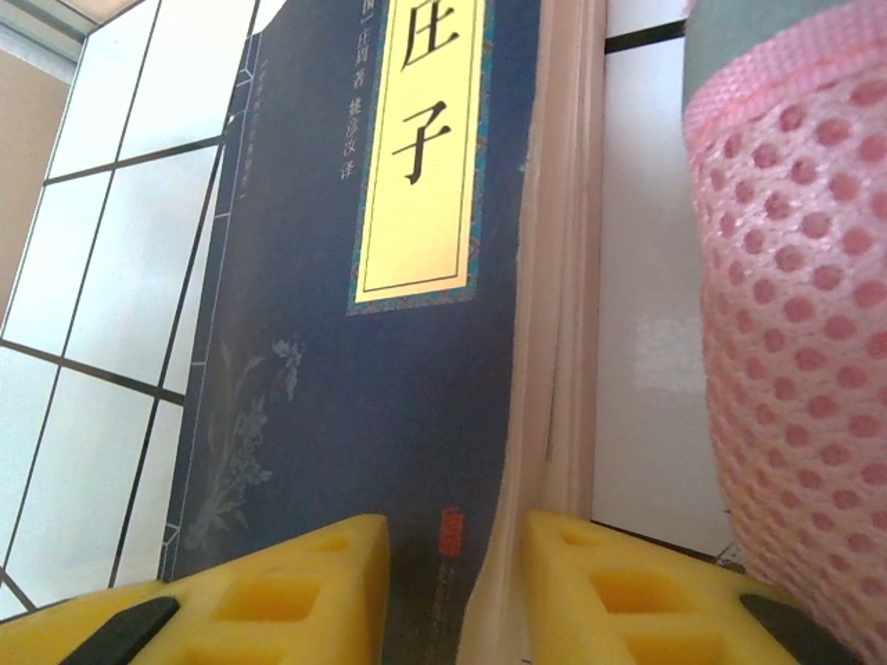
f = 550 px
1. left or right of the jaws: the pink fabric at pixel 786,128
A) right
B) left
A)
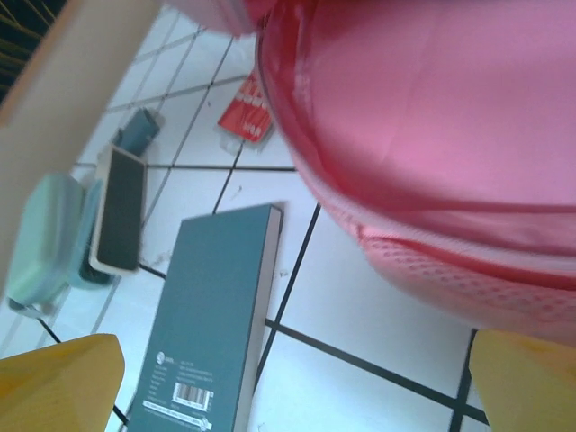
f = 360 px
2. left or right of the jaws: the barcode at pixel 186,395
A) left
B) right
A)
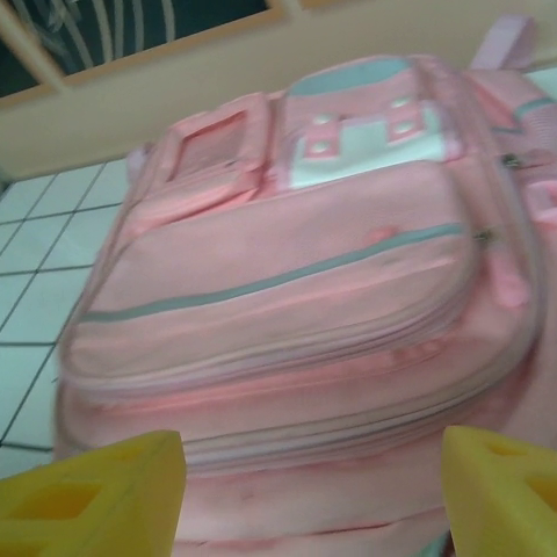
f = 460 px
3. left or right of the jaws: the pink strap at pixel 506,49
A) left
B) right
B)
